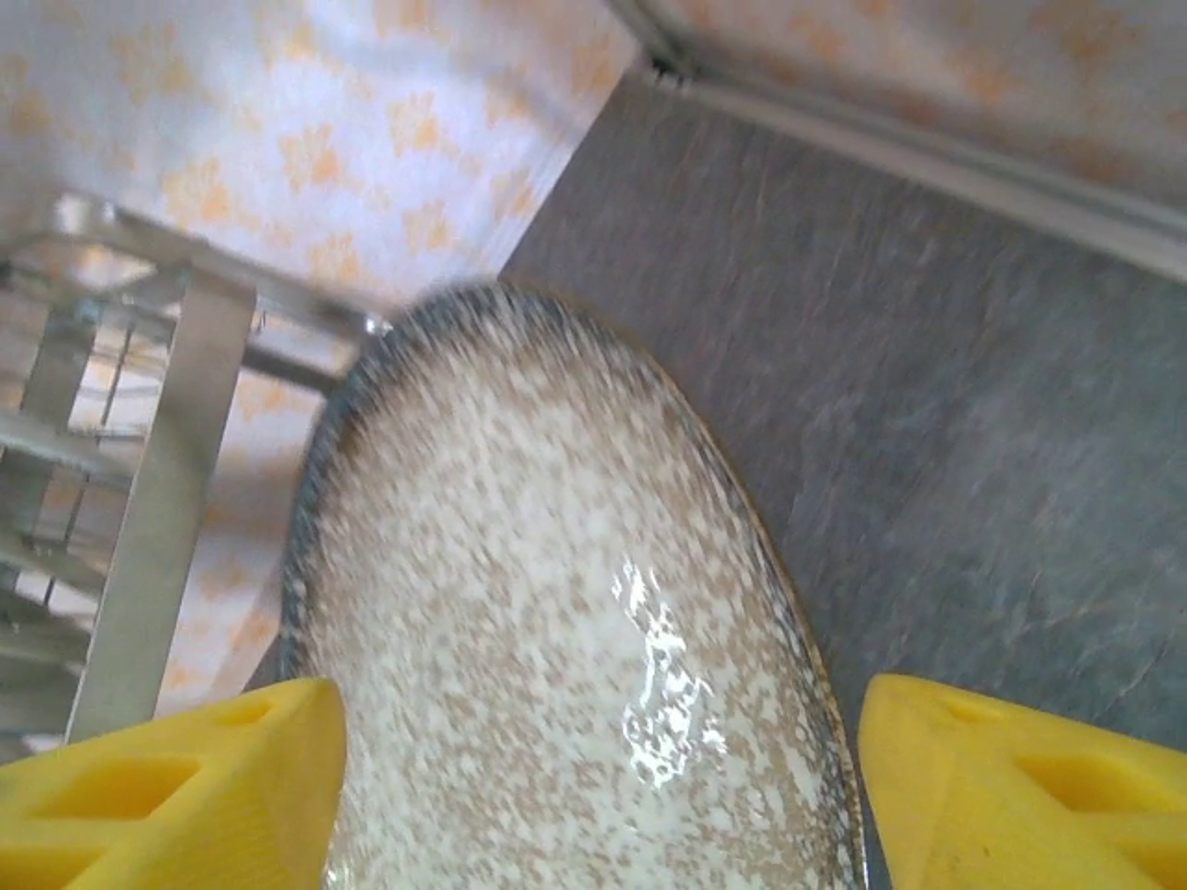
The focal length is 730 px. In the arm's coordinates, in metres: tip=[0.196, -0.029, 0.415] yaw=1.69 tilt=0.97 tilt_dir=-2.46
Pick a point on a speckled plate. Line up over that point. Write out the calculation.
Speckled plate: at (538, 588)
Spot straight below the gripper: (794, 700)
Offset right in the picture ≈ -0.081 m
Offset up in the picture ≈ 0.029 m
Picture right, in the arm's axes = (cos(yaw), sin(yaw)) = (cos(1.69), sin(1.69)) = (-0.119, 0.993)
Picture up, in the arm's axes = (-sin(yaw), cos(yaw)) = (-0.993, -0.119)
Move = offset right * picture right + offset up * picture up = -0.081 * (-0.119, 0.993) + 0.029 * (-0.993, -0.119) = (-0.019, -0.084) m
Target = tip + move = (0.196, -0.029) + (-0.019, -0.084) = (0.177, -0.113) m
Distance to move = sqrt((-0.019)^2 + (-0.084)^2) = 0.086 m
Lined up to begin with (within 0.02 m)? 0.086 >= 0.02, so no
